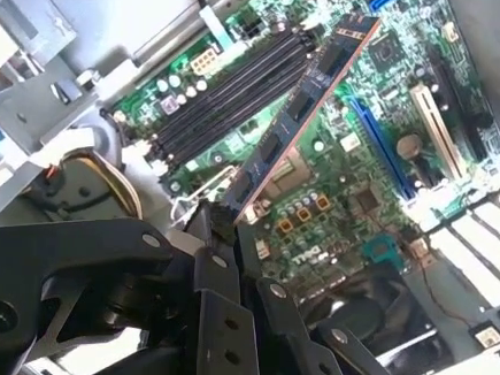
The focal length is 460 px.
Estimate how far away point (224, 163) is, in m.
0.375
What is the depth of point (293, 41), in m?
0.324
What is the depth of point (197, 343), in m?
0.083
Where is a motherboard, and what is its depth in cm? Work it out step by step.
Position in the image: (404, 147)
Opposite edges: (236, 11), (425, 251)
Size in pixels = sqrt((425 - 236)**2 + (251 - 11)**2) = 305 px
Real size ~ 24.5 cm
Distance from the camera = focal length * real size / size in pixels = 460 * 24.5 / 305 = 37.0 cm
